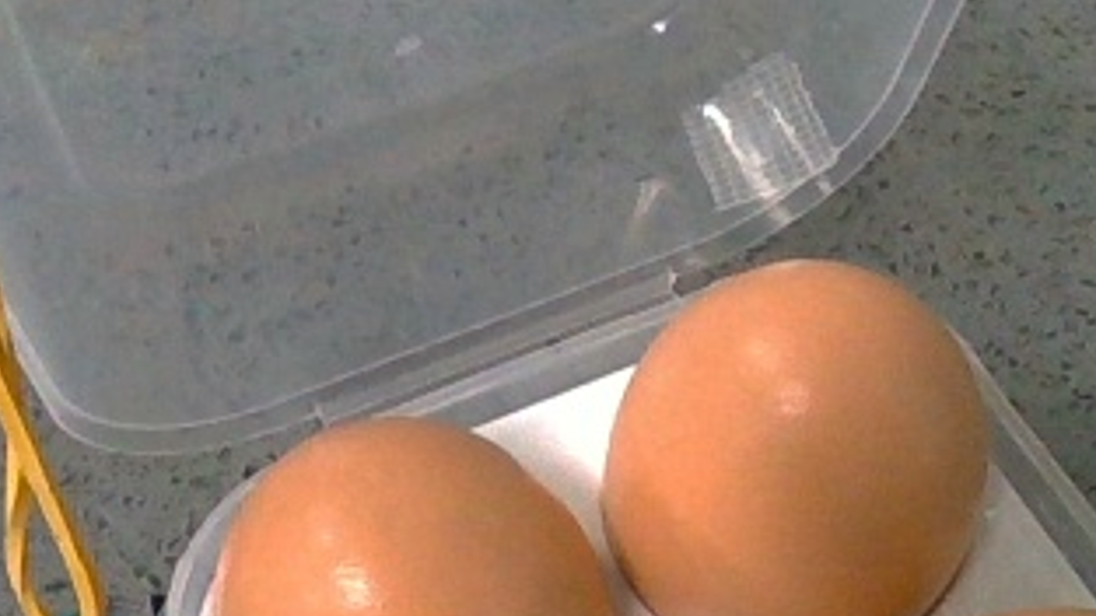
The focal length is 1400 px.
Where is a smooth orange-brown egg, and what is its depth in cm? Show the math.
Position in the image: (800, 435)
Endpoints: (616, 431), (981, 497)
Span in pixels = √((981 − 616)² + (497 − 431)²) = 371 px
True span ≈ 3.9 cm
Distance from the camera = focal length × true span / span in pixels = 1400 × 3.9 / 371 = 14.7 cm
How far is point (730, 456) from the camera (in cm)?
13.9
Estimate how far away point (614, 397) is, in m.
0.164
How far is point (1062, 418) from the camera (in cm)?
20.2
